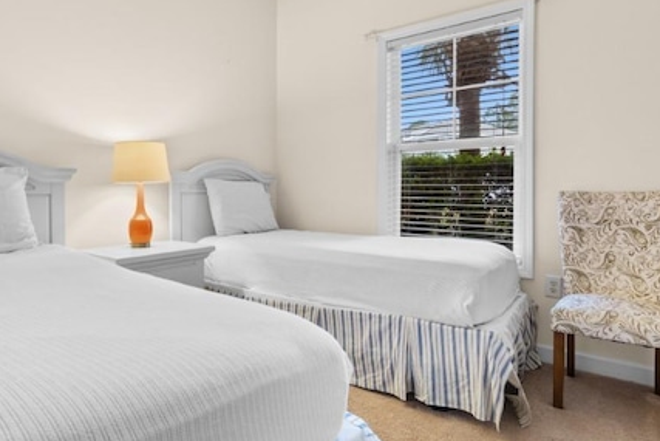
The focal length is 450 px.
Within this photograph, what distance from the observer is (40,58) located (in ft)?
7.45

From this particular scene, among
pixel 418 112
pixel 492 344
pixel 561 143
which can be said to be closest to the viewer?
pixel 492 344

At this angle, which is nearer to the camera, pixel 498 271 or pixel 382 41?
pixel 498 271

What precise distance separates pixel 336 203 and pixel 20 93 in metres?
2.31

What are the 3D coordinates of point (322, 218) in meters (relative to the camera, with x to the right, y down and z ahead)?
(-0.08, -0.02, 3.77)

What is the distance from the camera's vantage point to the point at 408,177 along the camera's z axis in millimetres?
3419

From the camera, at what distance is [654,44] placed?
252cm

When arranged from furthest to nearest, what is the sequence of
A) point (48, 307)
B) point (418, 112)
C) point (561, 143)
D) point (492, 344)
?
point (418, 112)
point (561, 143)
point (492, 344)
point (48, 307)

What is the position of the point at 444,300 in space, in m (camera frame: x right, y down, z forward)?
(0.50, 0.36, 2.18)

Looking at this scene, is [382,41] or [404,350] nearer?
[404,350]

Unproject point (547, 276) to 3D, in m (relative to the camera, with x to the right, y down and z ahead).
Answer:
(1.25, 0.31, 2.89)

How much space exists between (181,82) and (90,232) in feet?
4.04

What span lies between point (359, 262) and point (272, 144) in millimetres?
1883

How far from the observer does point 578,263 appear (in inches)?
103

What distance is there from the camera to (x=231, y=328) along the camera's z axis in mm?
1001

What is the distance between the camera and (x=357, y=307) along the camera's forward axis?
94.6 inches

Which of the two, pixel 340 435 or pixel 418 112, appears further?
pixel 418 112

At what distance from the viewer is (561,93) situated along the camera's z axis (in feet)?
9.10

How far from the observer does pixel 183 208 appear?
306cm

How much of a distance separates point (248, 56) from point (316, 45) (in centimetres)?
57

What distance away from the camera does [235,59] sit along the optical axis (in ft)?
11.5

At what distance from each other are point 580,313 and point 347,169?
187cm

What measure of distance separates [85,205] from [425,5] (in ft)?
8.57
